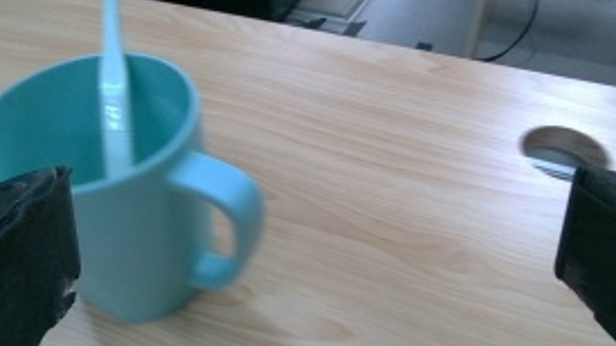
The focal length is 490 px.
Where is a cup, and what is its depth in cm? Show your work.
Pixel: (151, 261)
Opposite edges: (36, 74), (220, 286)
Size in pixels = sqrt((220 - 36)**2 + (286 - 74)**2) = 281 px
Actual size ~ 12.3 cm
Distance from the camera = focal length * actual size / size in pixels = 490 * 12.3 / 281 = 21.4 cm
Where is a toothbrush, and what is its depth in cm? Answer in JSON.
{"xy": [115, 113], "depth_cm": 21.1}
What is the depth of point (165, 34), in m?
0.43
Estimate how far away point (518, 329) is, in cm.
21.9
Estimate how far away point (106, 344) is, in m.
0.22
